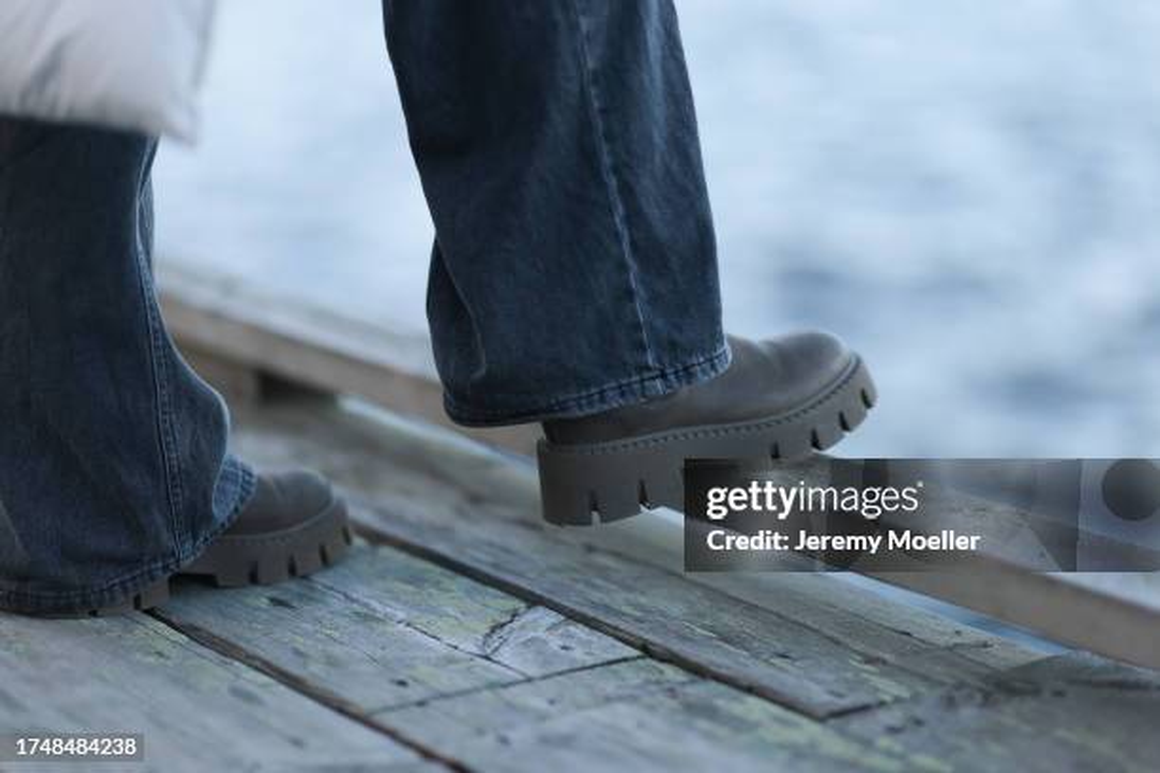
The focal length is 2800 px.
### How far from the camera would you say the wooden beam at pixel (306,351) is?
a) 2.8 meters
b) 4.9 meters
a

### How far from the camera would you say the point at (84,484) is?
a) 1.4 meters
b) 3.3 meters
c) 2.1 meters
c

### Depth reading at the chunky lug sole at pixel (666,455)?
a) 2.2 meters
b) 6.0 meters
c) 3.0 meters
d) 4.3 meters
a

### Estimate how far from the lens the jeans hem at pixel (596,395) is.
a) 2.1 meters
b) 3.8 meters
a

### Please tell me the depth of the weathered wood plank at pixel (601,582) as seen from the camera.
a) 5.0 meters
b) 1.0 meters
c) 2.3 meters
c

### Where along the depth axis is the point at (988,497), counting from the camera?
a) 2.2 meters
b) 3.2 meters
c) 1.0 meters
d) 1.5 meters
a

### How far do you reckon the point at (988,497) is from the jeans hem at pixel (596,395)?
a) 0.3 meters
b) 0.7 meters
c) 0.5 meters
a

